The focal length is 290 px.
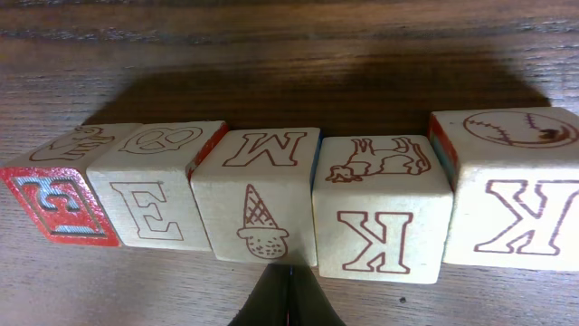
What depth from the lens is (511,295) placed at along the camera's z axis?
111mm

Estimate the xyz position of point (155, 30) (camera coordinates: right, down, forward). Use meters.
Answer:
(-0.039, -0.039, 0.086)

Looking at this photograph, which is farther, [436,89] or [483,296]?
[483,296]

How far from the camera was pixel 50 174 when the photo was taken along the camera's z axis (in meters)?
0.081

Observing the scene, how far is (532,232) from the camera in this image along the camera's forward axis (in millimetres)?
62

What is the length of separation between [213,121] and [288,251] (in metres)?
0.047

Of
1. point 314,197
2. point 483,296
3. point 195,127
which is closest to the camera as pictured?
point 314,197

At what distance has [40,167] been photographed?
0.264 ft

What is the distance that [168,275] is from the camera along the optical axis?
0.484 feet

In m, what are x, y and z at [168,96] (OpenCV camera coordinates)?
(-0.039, -0.021, 0.096)

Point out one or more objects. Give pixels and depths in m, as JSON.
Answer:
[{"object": "red-framed cube", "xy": [59, 204], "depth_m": 0.086}, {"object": "ice-cream cube", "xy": [258, 207], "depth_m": 0.072}]

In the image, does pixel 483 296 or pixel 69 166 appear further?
pixel 483 296

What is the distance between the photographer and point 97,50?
0.303ft

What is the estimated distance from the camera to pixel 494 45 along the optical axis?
0.235 feet

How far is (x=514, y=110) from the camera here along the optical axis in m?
0.075

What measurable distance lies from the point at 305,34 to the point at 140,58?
2.05 inches

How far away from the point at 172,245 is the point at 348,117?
0.065m
